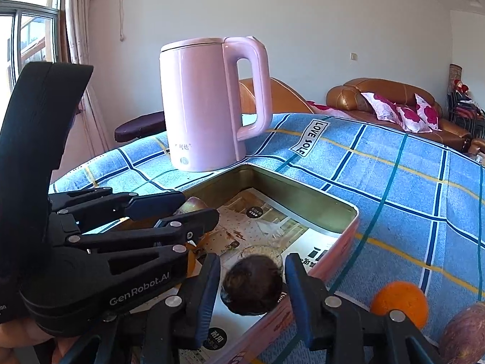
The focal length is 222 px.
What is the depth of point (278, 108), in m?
1.019
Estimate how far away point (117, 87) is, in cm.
170.1
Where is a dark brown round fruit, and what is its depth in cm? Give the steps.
Pixel: (252, 289)
Edges: (221, 284), (282, 284)
Size in pixels = 282 − 221 = 61 px
Physical size ≈ 2.9 cm
Distance = focal length × physical size / size in pixels = 222 × 2.9 / 61 = 10.6 cm
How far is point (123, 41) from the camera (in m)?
1.456
